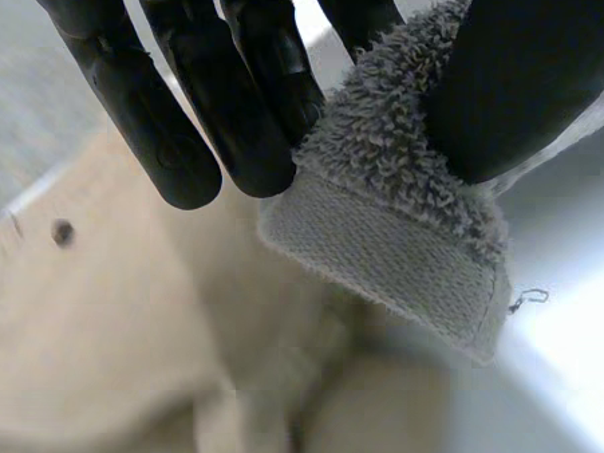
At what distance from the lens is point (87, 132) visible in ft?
1.975

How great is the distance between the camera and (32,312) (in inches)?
12.04

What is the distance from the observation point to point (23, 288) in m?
0.337

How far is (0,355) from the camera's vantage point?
28.4cm

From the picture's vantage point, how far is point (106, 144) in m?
0.382

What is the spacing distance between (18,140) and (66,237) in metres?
0.303

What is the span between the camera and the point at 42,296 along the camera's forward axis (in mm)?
313

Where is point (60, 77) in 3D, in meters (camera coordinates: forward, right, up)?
(0.566, -0.259, 0.161)

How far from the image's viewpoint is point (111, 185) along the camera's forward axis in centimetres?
33.7

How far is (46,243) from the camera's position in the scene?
1.173ft

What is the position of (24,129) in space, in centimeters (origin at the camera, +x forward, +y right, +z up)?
(57.7, -30.2, 10.6)

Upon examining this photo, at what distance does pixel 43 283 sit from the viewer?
32.4 centimetres

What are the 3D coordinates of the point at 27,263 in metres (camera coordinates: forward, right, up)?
(0.357, -0.183, -0.024)
